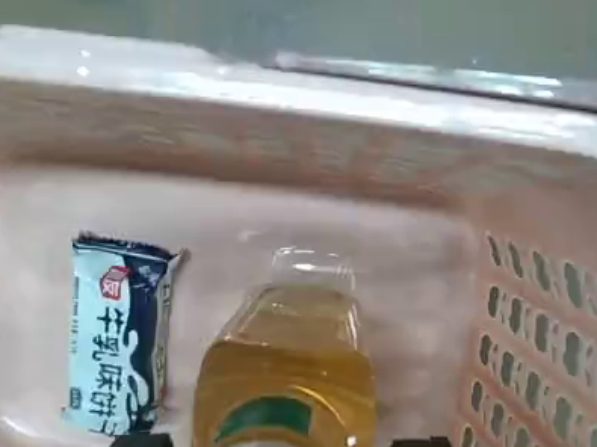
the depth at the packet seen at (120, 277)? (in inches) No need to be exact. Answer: 10 inches.
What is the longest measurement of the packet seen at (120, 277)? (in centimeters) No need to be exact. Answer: 9 centimeters.
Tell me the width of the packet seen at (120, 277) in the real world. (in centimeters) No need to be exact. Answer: 4 centimeters.
